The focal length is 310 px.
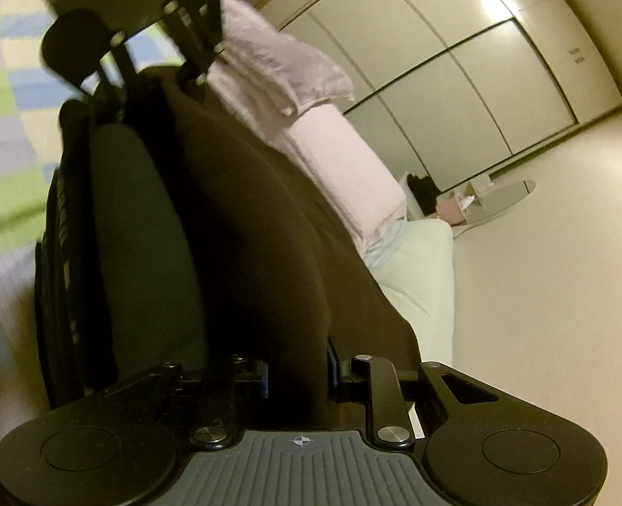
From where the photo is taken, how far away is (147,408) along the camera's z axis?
0.197ft

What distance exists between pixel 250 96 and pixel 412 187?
100.7 centimetres

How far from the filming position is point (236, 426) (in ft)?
0.194

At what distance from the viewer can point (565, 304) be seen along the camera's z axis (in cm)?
57.9

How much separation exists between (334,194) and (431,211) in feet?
2.710

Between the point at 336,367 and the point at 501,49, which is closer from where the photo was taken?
the point at 336,367

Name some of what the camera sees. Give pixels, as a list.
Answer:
- checked quilt [1, 105]
- round mirror [499, 198]

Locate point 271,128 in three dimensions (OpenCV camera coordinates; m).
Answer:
(-0.113, -0.362, 0.852)

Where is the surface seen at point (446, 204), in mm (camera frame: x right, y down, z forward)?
(663, -241, 1413)

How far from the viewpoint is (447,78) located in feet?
5.104

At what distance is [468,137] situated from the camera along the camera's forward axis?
1605mm

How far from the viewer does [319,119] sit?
95.8cm

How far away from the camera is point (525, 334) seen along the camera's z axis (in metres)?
0.610

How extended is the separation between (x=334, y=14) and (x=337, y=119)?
140.2 cm

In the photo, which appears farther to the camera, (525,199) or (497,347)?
(525,199)

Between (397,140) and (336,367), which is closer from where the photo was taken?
(336,367)

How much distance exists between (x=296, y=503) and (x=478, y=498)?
0.103 feet

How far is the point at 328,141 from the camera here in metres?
0.944
